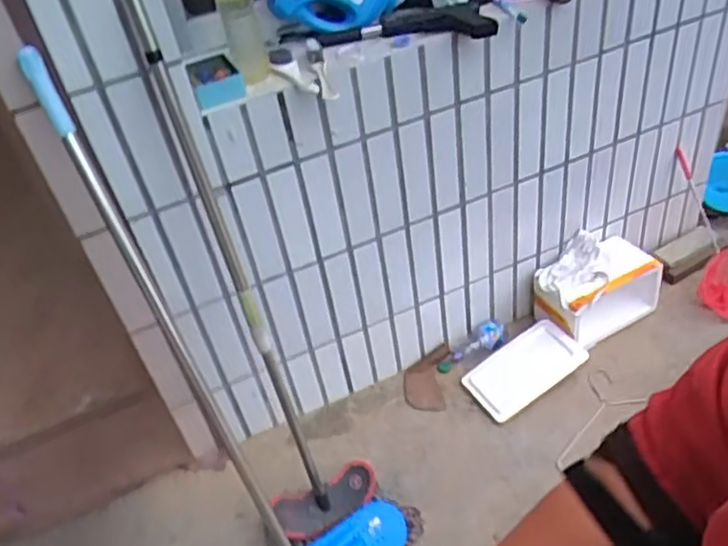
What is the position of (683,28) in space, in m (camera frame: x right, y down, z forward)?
(0.619, -0.474, 1.316)

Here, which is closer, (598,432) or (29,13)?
(29,13)

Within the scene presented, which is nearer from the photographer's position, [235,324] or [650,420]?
[650,420]

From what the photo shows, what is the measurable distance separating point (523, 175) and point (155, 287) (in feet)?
2.544

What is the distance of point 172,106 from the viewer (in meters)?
1.083

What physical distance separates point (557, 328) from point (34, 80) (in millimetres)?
1186

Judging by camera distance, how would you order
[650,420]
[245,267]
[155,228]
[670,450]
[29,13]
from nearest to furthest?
[670,450] → [650,420] → [29,13] → [155,228] → [245,267]

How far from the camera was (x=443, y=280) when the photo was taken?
61.67 inches

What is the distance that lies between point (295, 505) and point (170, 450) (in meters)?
0.371

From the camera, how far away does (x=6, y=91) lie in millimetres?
979

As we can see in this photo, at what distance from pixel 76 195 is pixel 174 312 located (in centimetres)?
31.1

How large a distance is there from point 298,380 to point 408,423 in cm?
27.7

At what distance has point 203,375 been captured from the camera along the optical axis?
4.752ft

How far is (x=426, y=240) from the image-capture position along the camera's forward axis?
1476 millimetres

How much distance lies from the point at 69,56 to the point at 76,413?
1.086m

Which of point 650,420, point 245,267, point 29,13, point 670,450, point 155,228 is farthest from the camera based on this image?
point 245,267

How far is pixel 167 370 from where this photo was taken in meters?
1.409

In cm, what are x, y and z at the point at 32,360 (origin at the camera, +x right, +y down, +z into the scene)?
(-95.5, 25.2, 195.4)

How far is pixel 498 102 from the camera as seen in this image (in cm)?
127.7

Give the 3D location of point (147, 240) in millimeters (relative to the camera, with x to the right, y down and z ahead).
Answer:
(-388, -58, 1220)

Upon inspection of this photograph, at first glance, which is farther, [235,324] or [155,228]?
[235,324]

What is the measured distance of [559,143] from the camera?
1404mm

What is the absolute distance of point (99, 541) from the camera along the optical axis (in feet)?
4.839
